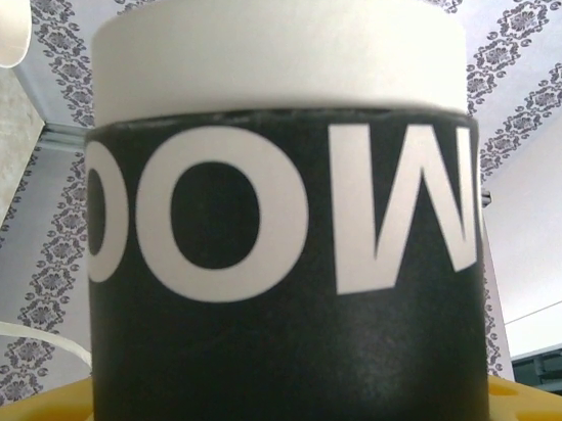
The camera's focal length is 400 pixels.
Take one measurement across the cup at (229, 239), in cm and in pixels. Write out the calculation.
True span: about 6.3 cm
Edge pixels: (89, 244), (479, 231)
Span in the image = sqrt((479 - 89)^2 + (244 - 231)^2) = 390 px
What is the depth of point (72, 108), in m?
0.749
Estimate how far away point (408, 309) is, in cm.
5.8
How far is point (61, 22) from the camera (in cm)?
59.3
